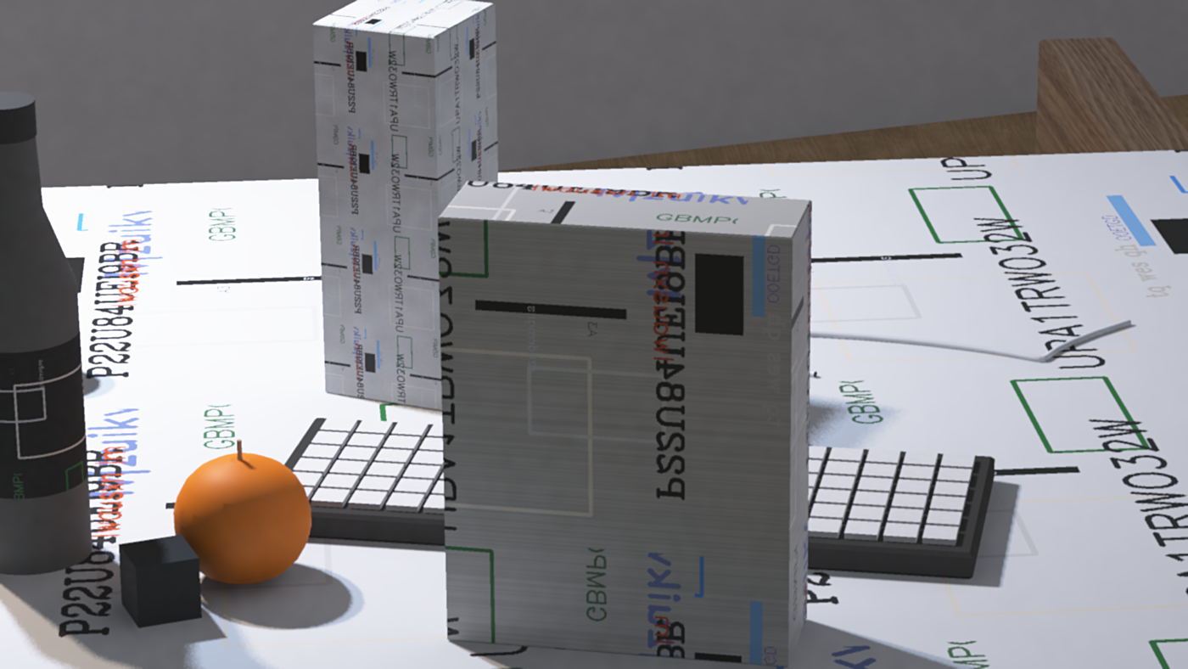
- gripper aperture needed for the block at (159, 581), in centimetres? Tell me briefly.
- A grasp on the block at (159, 581) requires a jaw opening of about 4 centimeters.
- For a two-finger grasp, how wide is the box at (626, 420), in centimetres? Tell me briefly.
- To fit around the box at (626, 420), the fingers should spread 17 centimeters.
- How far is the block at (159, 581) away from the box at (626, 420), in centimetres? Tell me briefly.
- From the block at (159, 581) to the box at (626, 420) it is 24 centimeters.
